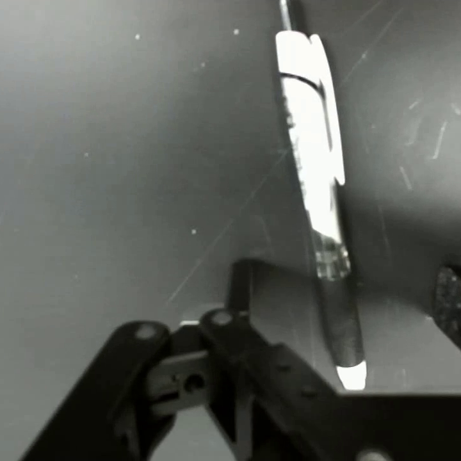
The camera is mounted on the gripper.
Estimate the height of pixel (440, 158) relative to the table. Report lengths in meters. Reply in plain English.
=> Relative to the table, the height of pixel (440, 158) is 0.000 m.
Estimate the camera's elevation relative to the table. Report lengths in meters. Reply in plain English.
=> The lens's height over the table is 0.152 m.
